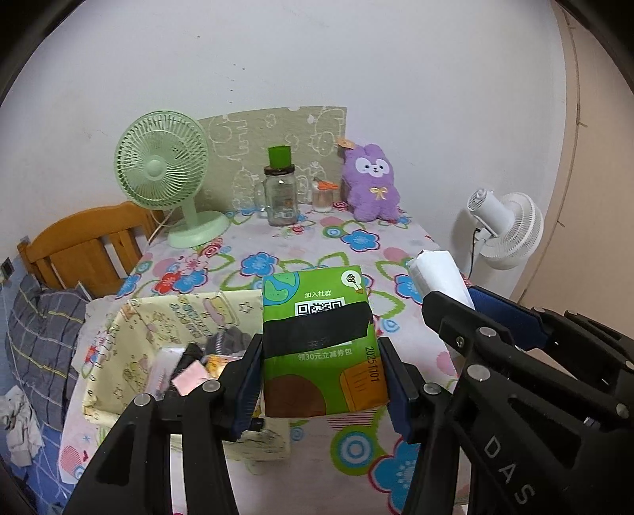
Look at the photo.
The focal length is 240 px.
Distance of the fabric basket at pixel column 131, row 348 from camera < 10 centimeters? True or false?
false

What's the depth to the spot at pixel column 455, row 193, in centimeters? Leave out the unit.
73.1

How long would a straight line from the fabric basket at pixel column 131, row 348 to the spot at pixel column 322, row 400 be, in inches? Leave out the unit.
10.3

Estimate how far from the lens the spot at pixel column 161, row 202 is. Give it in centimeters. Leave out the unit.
41.3

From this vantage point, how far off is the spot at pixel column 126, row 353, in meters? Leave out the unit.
0.206

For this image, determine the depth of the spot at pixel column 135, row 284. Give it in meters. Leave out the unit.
0.410

